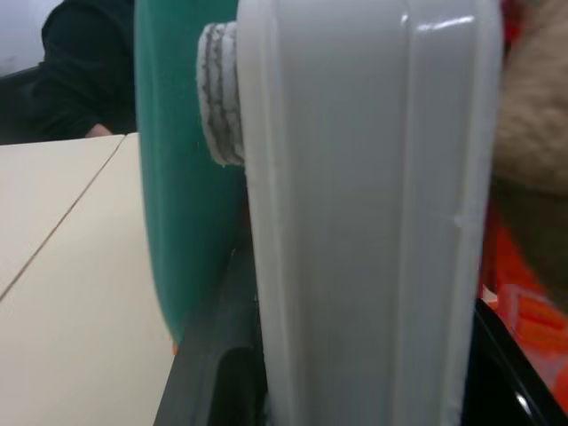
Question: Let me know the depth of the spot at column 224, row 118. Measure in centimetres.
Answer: 5.9 centimetres

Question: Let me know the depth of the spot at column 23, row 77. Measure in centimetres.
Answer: 82.4 centimetres

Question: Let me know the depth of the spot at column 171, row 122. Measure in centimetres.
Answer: 6.2 centimetres

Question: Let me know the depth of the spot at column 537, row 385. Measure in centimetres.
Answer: 5.8 centimetres

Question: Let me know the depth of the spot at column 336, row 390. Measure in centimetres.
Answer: 6.0 centimetres

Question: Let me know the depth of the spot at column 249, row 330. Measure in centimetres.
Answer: 5.8 centimetres

